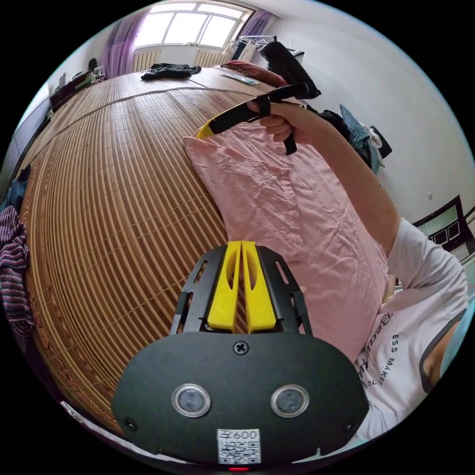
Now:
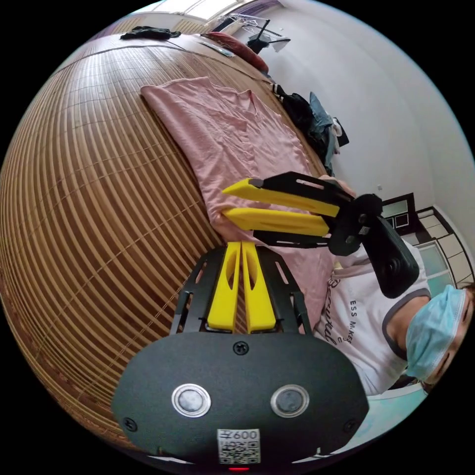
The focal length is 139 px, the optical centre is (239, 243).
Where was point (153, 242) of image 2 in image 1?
[180, 291]
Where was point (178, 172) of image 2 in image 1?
[205, 228]
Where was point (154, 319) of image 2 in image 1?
hidden
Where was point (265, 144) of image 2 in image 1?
[300, 179]
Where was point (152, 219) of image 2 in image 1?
[180, 273]
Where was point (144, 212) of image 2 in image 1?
[174, 266]
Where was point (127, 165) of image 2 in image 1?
[160, 225]
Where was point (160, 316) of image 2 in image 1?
hidden
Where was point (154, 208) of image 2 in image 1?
[183, 263]
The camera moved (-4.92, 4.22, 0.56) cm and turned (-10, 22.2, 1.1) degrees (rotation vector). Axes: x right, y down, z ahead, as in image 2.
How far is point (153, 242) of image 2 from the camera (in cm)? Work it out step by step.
Same point in image 1: (180, 291)
Lens distortion: too large to triangulate
Depth by eye ≈ 13.9 cm
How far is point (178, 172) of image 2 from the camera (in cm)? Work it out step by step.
Same point in image 1: (205, 228)
Lens distortion: too large to triangulate
Depth by eye ≈ 17.3 cm
